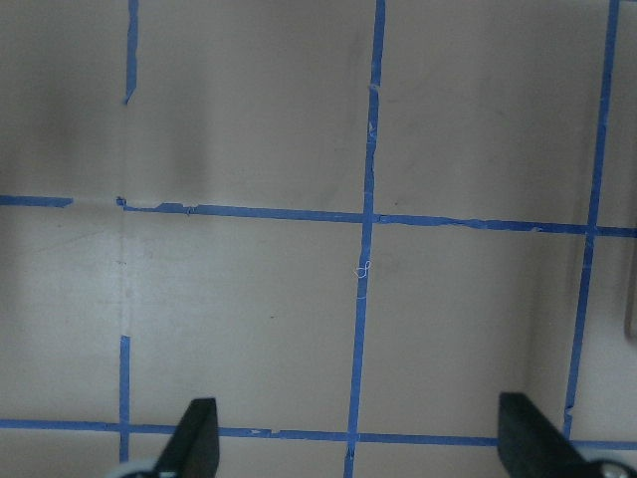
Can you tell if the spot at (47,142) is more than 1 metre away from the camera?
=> No.
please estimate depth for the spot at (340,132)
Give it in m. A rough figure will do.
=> 0.47 metres.
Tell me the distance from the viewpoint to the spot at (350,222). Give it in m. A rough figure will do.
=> 0.48 metres.
